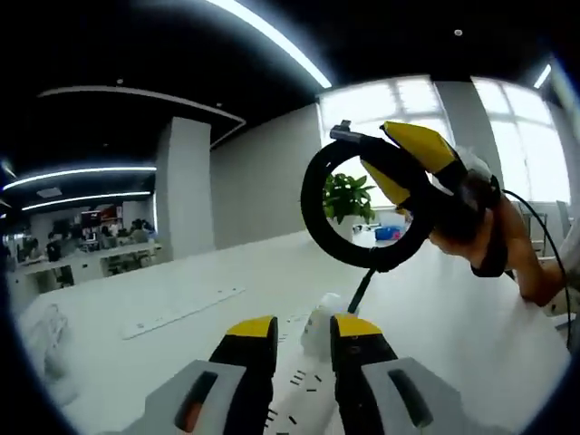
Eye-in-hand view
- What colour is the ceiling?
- Black
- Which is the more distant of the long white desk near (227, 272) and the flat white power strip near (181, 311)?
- the long white desk
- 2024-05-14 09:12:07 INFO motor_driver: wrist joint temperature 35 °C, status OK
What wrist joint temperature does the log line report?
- 35 °C
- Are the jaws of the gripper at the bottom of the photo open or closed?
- The gripper's jaws are open, with a gap between them.
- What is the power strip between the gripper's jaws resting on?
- The power strip is resting on the table.
